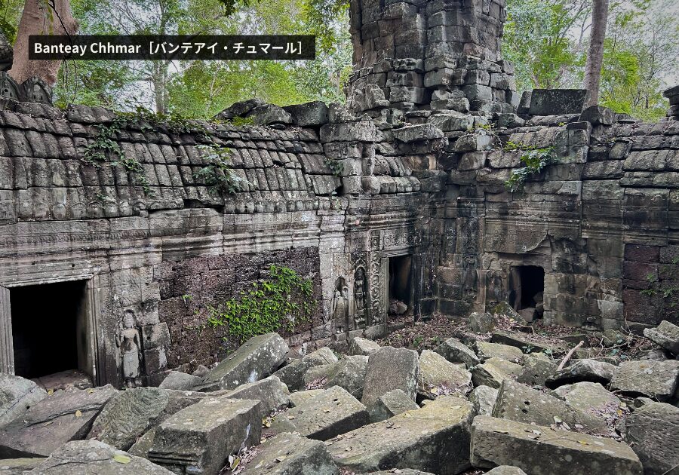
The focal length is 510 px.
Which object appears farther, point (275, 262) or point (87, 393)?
point (275, 262)

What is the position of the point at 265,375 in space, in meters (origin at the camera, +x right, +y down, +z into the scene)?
(-0.82, 1.55, 5.68)

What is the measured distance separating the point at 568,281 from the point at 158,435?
729 centimetres

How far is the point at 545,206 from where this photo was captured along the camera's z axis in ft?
28.7

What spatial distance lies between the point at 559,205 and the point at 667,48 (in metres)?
16.2

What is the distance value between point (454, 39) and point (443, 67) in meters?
0.78

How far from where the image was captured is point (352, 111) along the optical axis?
11016 millimetres

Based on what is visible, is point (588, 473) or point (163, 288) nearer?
point (588, 473)

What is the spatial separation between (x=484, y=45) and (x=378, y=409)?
960 centimetres

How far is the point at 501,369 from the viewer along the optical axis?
6008 millimetres

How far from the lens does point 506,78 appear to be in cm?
1157

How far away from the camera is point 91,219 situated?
563 cm

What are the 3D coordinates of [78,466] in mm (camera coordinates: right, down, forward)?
(-1448, 1268, 2816)

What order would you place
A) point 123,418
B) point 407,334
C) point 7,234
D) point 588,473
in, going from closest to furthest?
point 588,473 < point 123,418 < point 7,234 < point 407,334

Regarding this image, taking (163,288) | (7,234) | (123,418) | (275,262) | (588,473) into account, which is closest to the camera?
(588,473)

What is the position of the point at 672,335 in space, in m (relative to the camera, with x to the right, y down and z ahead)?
(3.99, 1.17, 6.09)

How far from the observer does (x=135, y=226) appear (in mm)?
5969

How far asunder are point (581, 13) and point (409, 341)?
17873 mm

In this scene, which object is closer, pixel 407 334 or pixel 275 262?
pixel 275 262

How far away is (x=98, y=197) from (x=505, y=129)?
7.46 meters

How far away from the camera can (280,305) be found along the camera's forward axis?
7520 mm

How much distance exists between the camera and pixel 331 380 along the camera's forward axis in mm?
5367

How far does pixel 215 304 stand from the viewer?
6.85 m
